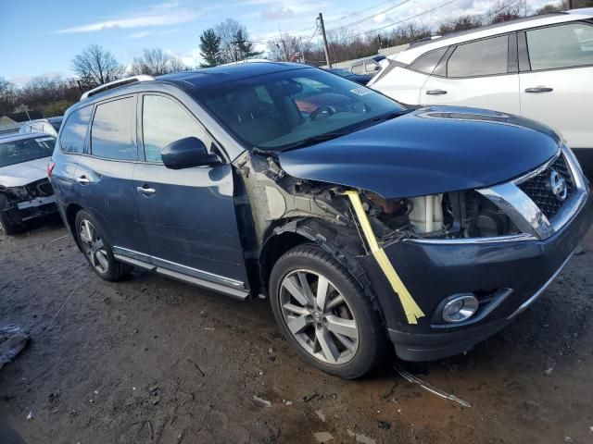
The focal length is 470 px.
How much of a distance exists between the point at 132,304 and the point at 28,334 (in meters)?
0.93

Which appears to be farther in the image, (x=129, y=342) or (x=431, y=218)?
(x=129, y=342)

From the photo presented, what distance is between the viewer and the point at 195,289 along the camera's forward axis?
454 centimetres

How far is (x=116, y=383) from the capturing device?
3.27 meters

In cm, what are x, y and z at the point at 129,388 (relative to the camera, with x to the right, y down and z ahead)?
(-113, 113, 318)

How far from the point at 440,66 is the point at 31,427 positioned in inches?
213

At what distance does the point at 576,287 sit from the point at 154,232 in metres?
3.16

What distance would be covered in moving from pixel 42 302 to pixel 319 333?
141 inches

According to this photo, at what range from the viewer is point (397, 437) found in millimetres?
2346

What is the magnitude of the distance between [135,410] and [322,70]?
307 cm

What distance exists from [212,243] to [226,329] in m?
0.82

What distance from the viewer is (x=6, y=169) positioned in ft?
27.8

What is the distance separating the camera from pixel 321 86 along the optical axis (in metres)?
3.80

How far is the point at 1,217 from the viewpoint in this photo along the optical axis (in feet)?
26.5

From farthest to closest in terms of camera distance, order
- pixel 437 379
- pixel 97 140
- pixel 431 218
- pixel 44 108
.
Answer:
pixel 44 108 → pixel 97 140 → pixel 437 379 → pixel 431 218

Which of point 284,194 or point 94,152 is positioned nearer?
point 284,194

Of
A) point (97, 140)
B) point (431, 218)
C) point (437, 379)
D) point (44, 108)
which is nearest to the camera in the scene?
point (431, 218)

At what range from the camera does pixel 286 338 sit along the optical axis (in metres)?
3.05

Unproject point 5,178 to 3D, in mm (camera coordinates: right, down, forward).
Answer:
(-5052, -763, 8180)

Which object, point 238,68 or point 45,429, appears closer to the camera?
point 45,429

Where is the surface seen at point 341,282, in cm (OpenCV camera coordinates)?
(24, 32, 248)

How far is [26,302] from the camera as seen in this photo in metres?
5.12

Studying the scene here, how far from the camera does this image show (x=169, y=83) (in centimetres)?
347
